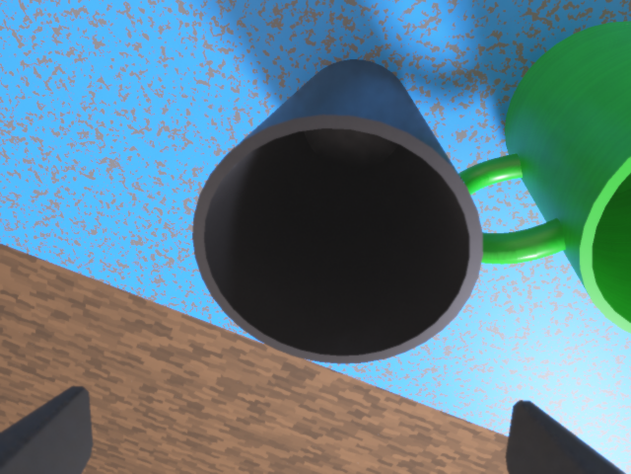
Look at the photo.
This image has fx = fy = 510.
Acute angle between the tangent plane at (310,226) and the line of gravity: 6°
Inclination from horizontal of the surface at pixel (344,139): 0°
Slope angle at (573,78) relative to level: 90°
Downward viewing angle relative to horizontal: 59°
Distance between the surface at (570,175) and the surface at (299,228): 3.5 inches
